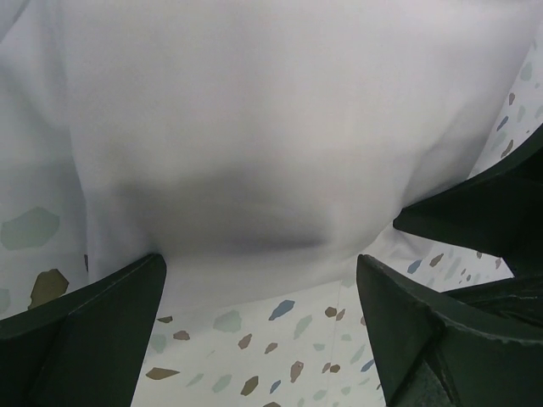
Comparing the surface at (425, 120) and the surface at (326, 342), the smaller distance from the camera belongs to the surface at (425, 120).
The camera sees the surface at (449, 215) at a depth of 224 mm.
The surface at (205, 96) is at a depth of 125 mm.
As for the surface at (323, 90) and the surface at (453, 96), the farther away is the surface at (453, 96).
The distance between the lens and the surface at (213, 383) is 202 mm.
